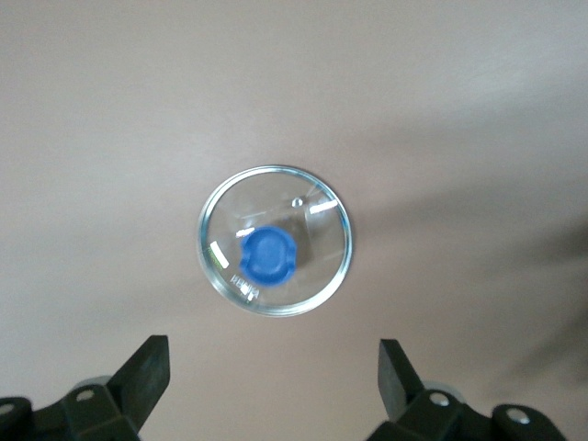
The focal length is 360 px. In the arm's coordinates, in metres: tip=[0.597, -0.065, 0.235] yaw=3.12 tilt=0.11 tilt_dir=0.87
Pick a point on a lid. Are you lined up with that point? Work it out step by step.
Lid: at (312, 231)
Going straight down, the gripper lands at: (302, 242)
Offset right in the picture ~ 0.012 m
Offset up in the picture ~ 0.013 m
Picture right, in the arm's axes = (cos(yaw), sin(yaw)) = (cos(3.12), sin(3.12)) = (-1.000, 0.022)
Picture up, in the arm's axes = (-sin(yaw), cos(yaw)) = (-0.022, -1.000)
Move = offset right * picture right + offset up * picture up = 0.012 * (-1.000, 0.022) + 0.013 * (-0.022, -1.000) = (-0.012, -0.013) m
New position = tip + move = (0.597, -0.065) + (-0.012, -0.013) = (0.585, -0.078) m
Length of the move = sqrt((-0.012)**2 + (-0.013)**2) = 0.018 m
Lined up (within 0.02 m)? 0.018 < 0.02, so yes
